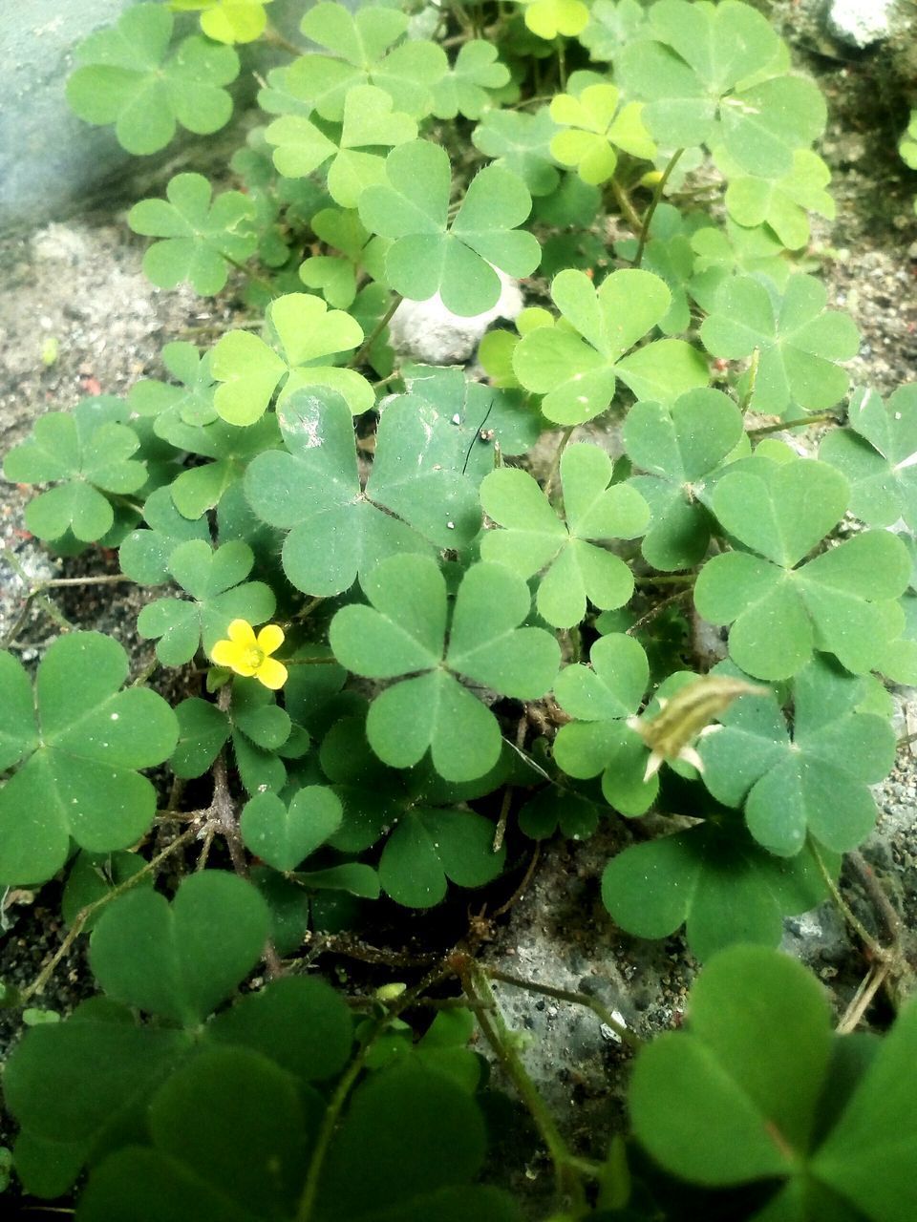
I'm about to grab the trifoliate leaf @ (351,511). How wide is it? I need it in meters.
Best guess: 0.020 meters.
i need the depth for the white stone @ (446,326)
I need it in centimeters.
Roughly 12.2 centimeters from the viewpoint.
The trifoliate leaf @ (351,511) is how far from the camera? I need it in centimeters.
Looks like 9.6 centimeters.
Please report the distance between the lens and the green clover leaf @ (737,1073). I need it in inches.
Around 2.5 inches.
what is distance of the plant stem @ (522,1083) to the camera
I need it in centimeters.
Roughly 8.3 centimeters from the viewpoint.
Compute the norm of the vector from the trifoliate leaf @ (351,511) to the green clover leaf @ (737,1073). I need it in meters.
Around 0.055 meters.
